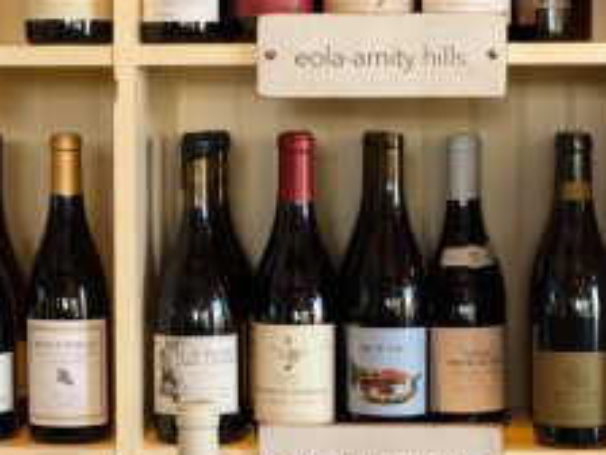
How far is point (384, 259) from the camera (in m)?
1.523
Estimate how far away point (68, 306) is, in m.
1.431
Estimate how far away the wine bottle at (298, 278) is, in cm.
144.4
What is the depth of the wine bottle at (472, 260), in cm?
149.3
